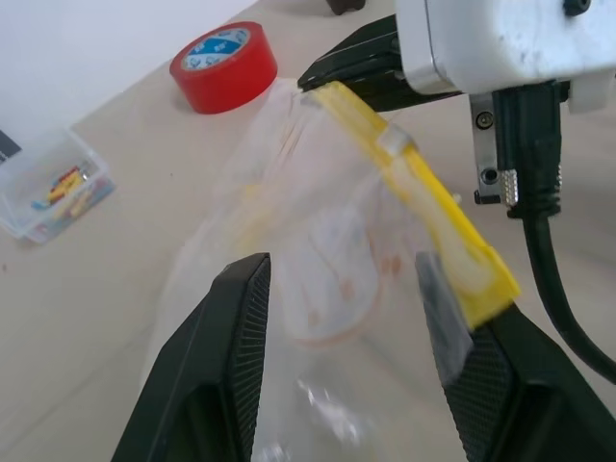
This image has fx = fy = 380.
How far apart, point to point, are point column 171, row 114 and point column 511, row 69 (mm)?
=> 421 millimetres
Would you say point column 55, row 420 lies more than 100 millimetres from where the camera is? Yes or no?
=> yes
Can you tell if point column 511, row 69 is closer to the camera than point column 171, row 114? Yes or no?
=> yes
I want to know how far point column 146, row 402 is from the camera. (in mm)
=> 59 millimetres
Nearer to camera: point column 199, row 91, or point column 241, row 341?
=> point column 241, row 341
